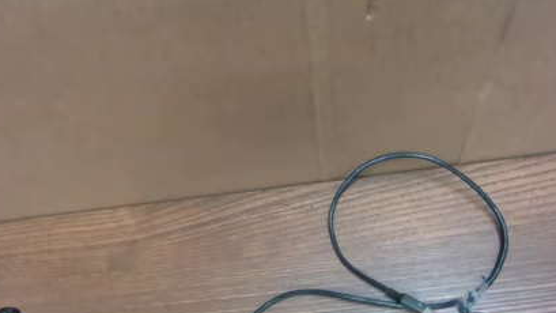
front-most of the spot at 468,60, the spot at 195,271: the spot at 468,60
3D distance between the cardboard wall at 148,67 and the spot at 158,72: 0.4 in
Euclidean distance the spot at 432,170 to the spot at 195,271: 11.1 in
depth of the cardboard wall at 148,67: 13.3 in
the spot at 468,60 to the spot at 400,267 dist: 8.1 in
